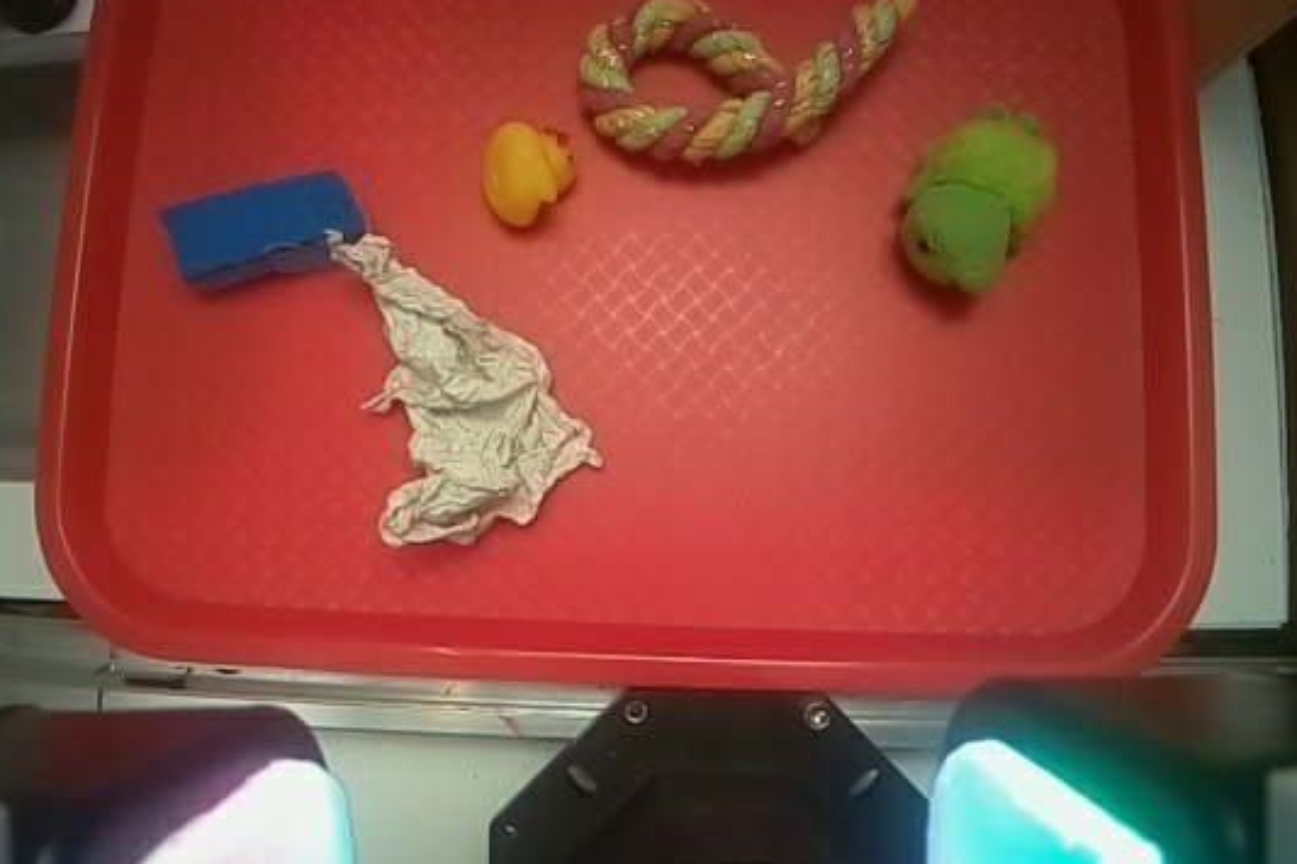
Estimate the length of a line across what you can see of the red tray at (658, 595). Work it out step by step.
True size ≈ 41.3 cm
Edge pixels: (59, 278), (1205, 278)
Size in pixels = 1205 - 59 = 1146 px
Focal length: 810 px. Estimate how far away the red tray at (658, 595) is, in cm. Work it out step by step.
Depth = focal length * true size / size in pixels = 810 * 41.3 / 1146 = 29.2 cm
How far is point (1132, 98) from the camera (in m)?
0.29
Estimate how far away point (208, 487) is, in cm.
28.7
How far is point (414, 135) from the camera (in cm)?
29.6
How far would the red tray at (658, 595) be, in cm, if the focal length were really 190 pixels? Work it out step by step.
Depth = focal length * true size / size in pixels = 190 * 41.3 / 1146 = 6.8 cm
